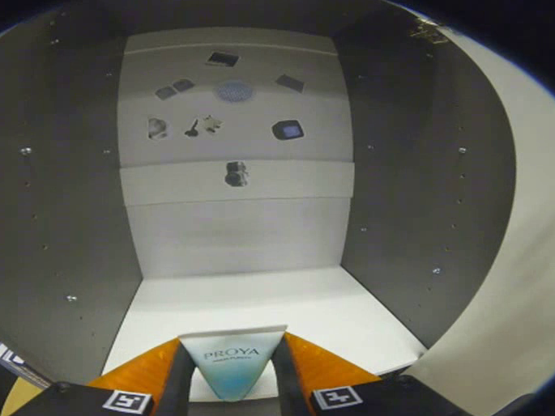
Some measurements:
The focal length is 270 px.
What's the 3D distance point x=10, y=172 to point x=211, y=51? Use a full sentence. The distance from point x=10, y=172 to point x=211, y=51 is 15.0 inches.
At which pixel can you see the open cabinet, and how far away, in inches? x=31, y=214, 5.7 inches
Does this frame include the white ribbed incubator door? No.
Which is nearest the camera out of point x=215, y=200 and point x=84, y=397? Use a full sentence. Between point x=84, y=397 and point x=215, y=200, the nearer to the camera turns out to be point x=84, y=397.
